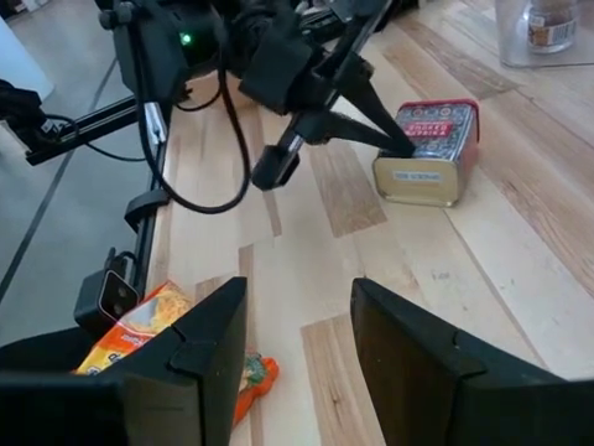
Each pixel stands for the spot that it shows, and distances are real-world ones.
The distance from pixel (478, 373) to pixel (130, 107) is 728 mm.
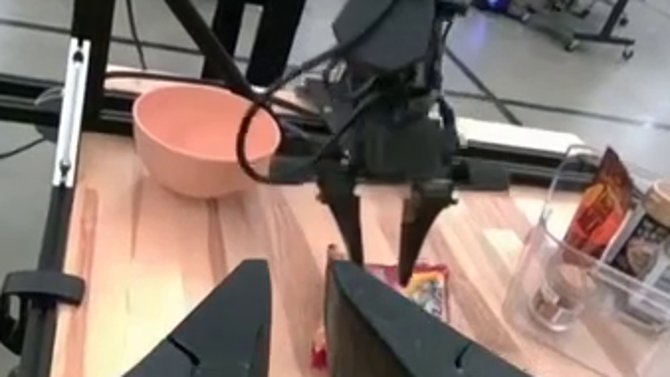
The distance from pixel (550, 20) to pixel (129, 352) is 5538 mm.
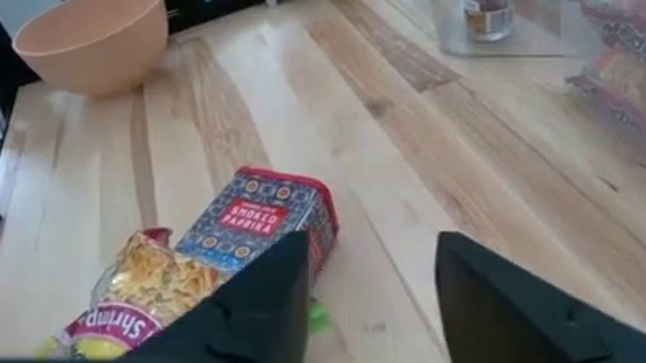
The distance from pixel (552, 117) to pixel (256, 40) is 324 mm.
